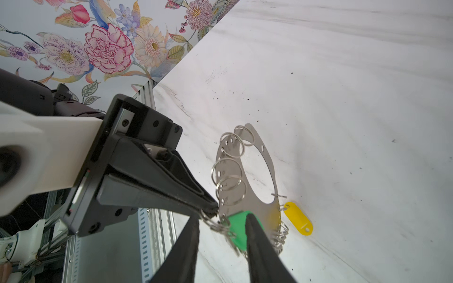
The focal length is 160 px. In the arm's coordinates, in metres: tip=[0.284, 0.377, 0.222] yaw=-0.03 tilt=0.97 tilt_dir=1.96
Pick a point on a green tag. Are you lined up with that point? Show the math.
Green tag: at (236, 219)
Spot straight below the gripper: (234, 220)
Offset right in the image: about 0.001 m
Offset up in the image: about 0.000 m
Image right, in the arm's axes = (cos(yaw), sin(yaw)) = (cos(-0.03), sin(-0.03)) = (1.000, -0.030)
Image up, in the arm's axes = (-sin(yaw), cos(yaw)) = (0.030, 1.000)
Move = offset right * image right + offset up * image up = 0.001 * (1.000, -0.030) + 0.000 * (0.030, 1.000) = (0.001, 0.000) m
Target = tip + move = (0.284, 0.377) + (0.001, 0.000) = (0.285, 0.377) m
Length of the move = sqrt(0.001^2 + 0.000^2) = 0.001 m
Lined up (within 0.02 m)? 0.001 < 0.02, so yes
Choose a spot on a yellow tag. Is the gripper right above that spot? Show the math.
Yellow tag: at (301, 222)
Spot straight below the gripper: (234, 220)
Offset right in the image: about 0.026 m
Offset up in the image: about -0.017 m
Image right, in the arm's axes = (cos(yaw), sin(yaw)) = (cos(-0.03), sin(-0.03)) = (1.000, -0.030)
Image up, in the arm's axes = (-sin(yaw), cos(yaw)) = (0.030, 1.000)
Move = offset right * image right + offset up * image up = 0.026 * (1.000, -0.030) + (-0.017) * (0.030, 1.000) = (0.025, -0.018) m
Target = tip + move = (0.284, 0.377) + (0.025, -0.018) = (0.309, 0.359) m
Length of the move = sqrt(0.025^2 + (-0.018)^2) = 0.031 m
Lined up (within 0.02 m)? 0.031 >= 0.02, so no
